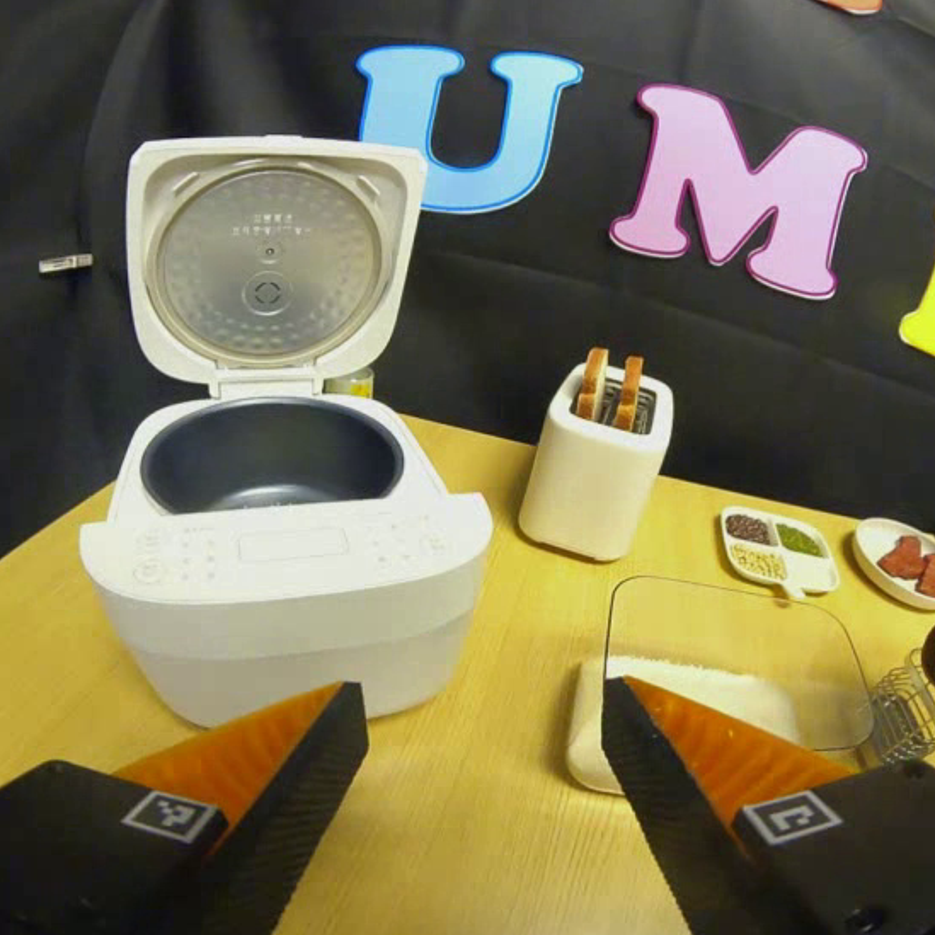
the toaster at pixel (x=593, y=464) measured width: 12.4 cm
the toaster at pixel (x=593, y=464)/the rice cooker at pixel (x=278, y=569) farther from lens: The toaster
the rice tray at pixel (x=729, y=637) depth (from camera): 46.9 cm
